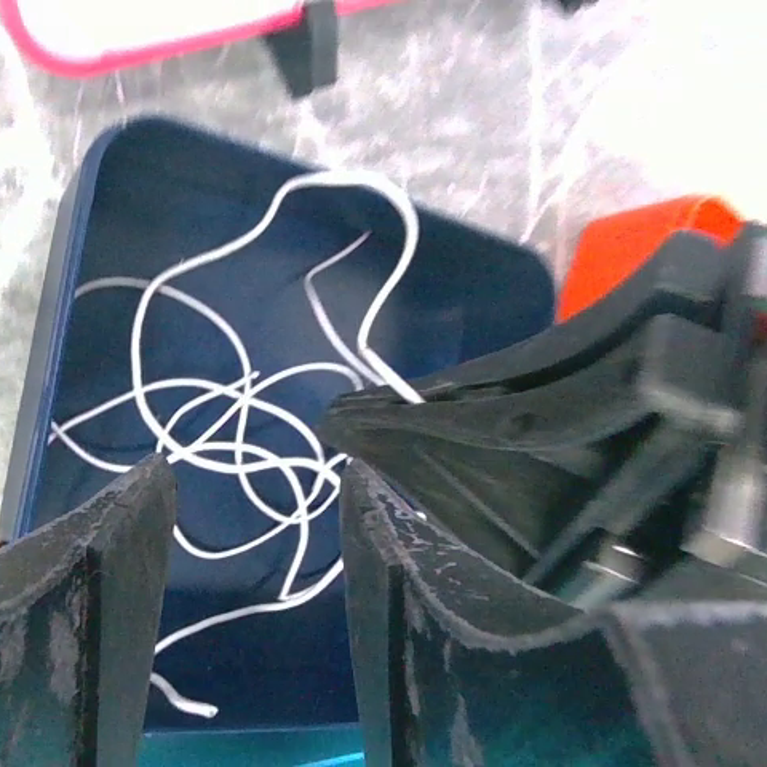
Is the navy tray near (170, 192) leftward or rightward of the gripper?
It's left for the navy tray near (170, 192).
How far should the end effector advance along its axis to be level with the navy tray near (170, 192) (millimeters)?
140 millimeters.
